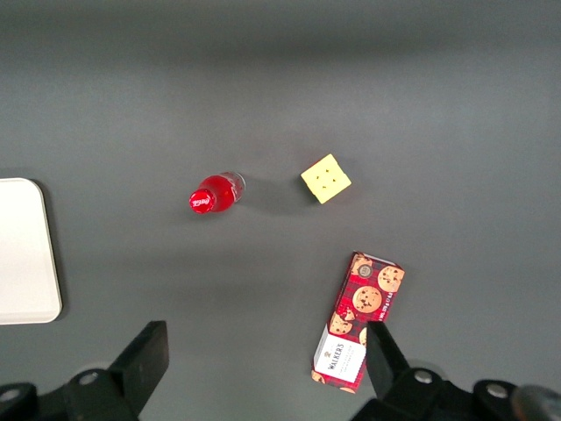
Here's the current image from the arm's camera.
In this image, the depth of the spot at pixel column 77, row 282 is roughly 61.4 centimeters.
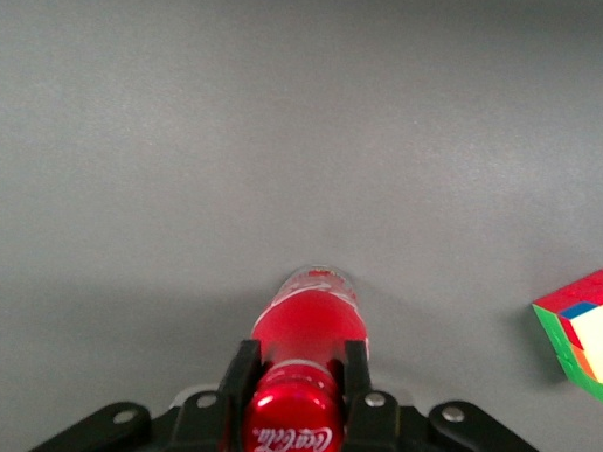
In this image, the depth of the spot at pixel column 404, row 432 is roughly 10.2 centimeters.
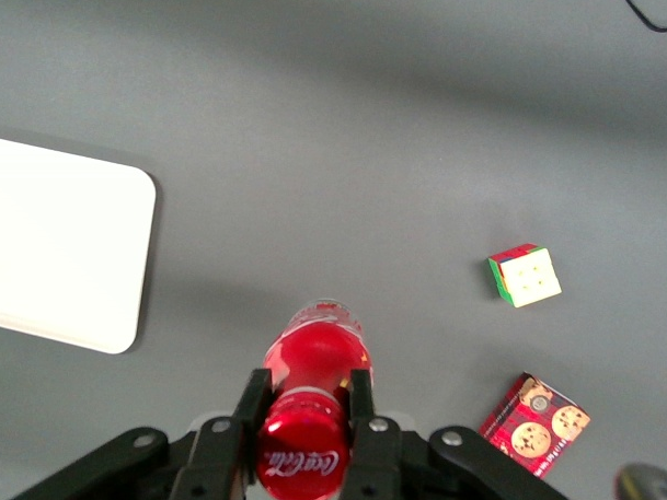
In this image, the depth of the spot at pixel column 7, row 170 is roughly 58.4 centimeters.
